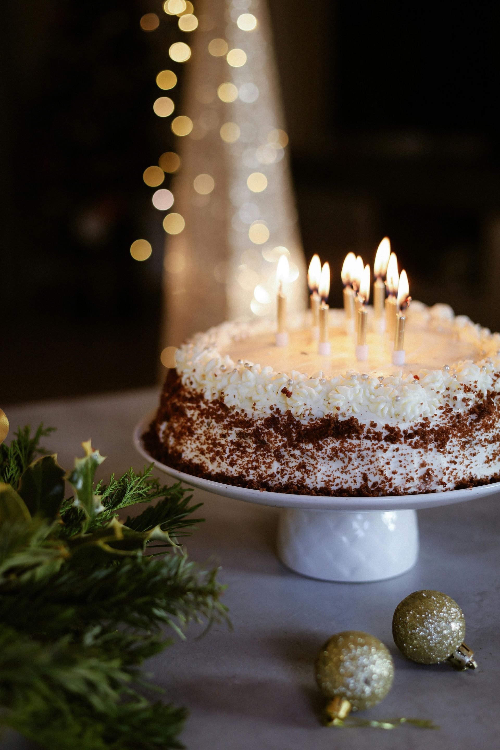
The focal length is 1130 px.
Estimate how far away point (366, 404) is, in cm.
68.7
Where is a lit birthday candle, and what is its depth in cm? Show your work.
Position in the image: (363, 316)
Edge pixels: (361, 361), (367, 264)
Size in pixels = sqrt((367 - 361)^2 + (361 - 264)^2) = 97 px
Physical size ≈ 6.5 cm
Distance = focal length * physical size / size in pixels = 1130 * 6.5 / 97 = 75.7 cm
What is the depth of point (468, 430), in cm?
70.9
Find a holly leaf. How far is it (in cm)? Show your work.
Position in the image: (86, 481)
Edge pixels: (86, 441), (88, 517)
Size in pixels = sqrt((88 - 86)^2 + (517 - 441)^2) = 76 px
Physical size ≈ 3.9 cm
Distance = focal length * physical size / size in pixels = 1130 * 3.9 / 76 = 58.0 cm
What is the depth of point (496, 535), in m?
0.806
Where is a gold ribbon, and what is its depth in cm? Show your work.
Position in the image: (381, 725)
Edge pixels: (326, 724), (438, 727)
Size in pixels = sqrt((438 - 326)^2 + (727 - 724)^2) = 112 px
Physical size ≈ 5.8 cm
Distance = focal length * physical size / size in pixels = 1130 * 5.8 / 112 = 58.5 cm
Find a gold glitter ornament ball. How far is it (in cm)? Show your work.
Position in the image: (354, 669)
Edge pixels: (323, 646), (387, 693)
Size in pixels = sqrt((387 - 323)^2 + (693 - 646)^2) = 79 px
Physical size ≈ 4.1 cm
Distance = focal length * physical size / size in pixels = 1130 * 4.1 / 79 = 58.6 cm
